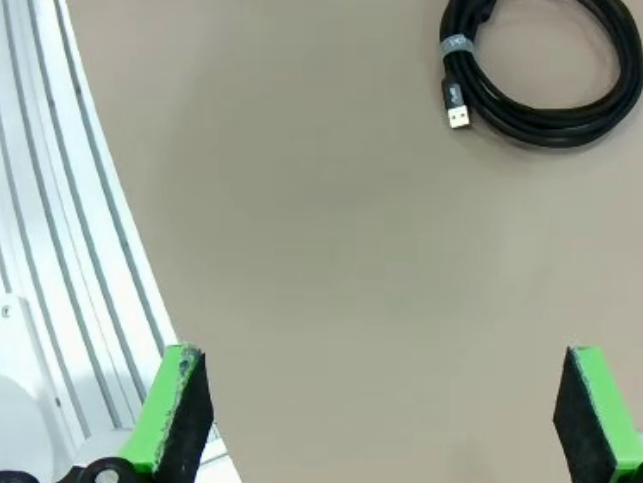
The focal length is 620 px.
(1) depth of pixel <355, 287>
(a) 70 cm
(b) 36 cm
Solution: (b) 36 cm
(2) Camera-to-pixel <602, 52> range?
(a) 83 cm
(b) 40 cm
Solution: (b) 40 cm
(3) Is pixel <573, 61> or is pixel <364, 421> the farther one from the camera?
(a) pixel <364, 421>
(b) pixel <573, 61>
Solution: (b) pixel <573, 61>
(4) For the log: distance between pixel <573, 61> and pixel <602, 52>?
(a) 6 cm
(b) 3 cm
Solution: (b) 3 cm
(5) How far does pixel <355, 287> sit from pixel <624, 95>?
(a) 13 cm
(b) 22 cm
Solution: (b) 22 cm
